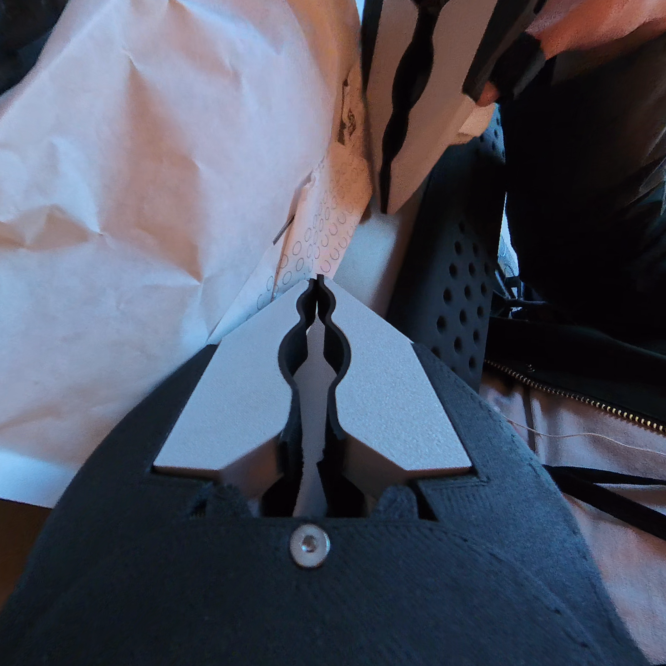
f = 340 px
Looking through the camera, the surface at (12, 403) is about 75 millimetres away.
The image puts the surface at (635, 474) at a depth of 263 millimetres.
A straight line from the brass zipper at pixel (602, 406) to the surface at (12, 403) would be 371 millimetres long.
